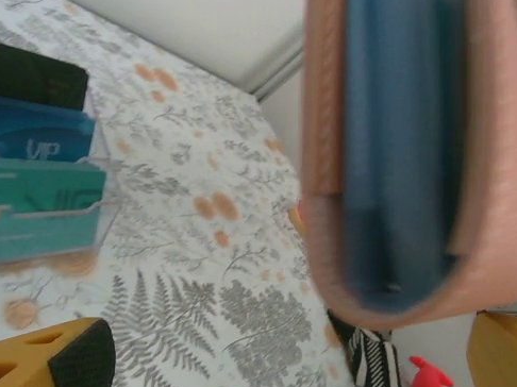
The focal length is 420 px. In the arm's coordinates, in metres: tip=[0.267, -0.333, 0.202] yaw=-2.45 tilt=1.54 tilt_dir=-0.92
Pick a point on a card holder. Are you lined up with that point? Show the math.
Card holder: at (14, 209)
Going straight down, the gripper lands at: (289, 336)
Gap right in the picture ≈ -0.066 m
Gap up in the picture ≈ 0.135 m
Picture right, in the arm's axes = (cos(yaw), sin(yaw)) = (cos(-2.45), sin(-2.45)) = (-0.770, -0.638)
Picture up, in the arm's axes = (-sin(yaw), cos(yaw)) = (0.638, -0.770)
Move = gap right × picture right + gap up × picture up = -0.066 × (-0.770, -0.638) + 0.135 × (0.638, -0.770) = (0.137, -0.062) m
Target = tip + move = (0.267, -0.333) + (0.137, -0.062) = (0.404, -0.395) m
Length of the move = √(0.137² + (-0.062)²) = 0.150 m
Lined up (within 0.02 m)? 0.150 ≥ 0.02, so no
